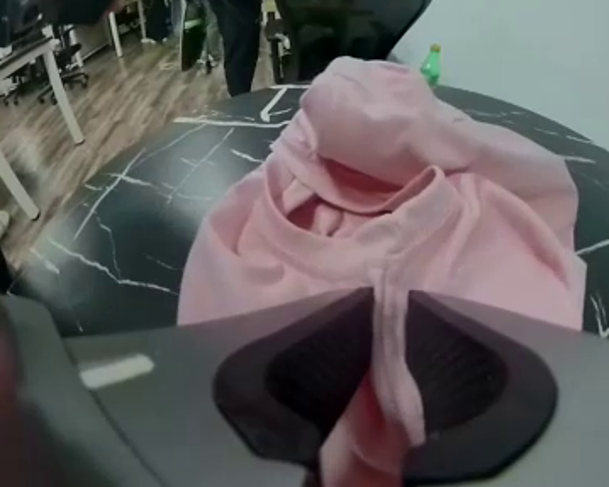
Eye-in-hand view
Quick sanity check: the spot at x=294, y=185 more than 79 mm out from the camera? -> yes
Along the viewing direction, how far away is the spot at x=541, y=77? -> 41.5 cm
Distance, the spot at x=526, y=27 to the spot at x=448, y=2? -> 45.7 cm
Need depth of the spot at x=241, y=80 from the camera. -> 137.5 cm
